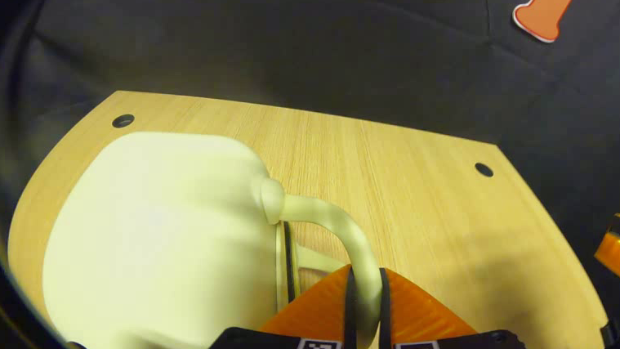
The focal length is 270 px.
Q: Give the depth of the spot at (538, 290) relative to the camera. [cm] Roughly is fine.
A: I'd say 30 centimeters.
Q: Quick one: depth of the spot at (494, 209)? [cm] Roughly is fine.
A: That's 47 centimeters.
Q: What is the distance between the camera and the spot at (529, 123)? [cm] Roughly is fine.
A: The spot at (529, 123) sits about 54 centimeters away.
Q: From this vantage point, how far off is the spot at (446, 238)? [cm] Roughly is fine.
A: It's about 41 centimeters away.
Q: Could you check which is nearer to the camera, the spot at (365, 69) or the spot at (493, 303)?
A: The spot at (493, 303), I think.
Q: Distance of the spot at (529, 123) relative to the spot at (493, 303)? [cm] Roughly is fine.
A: It comes to 59 centimeters.
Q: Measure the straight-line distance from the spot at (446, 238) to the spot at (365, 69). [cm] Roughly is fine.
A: It comes to 43 centimeters.
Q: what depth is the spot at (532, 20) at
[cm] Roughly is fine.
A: It's 31 centimeters away.
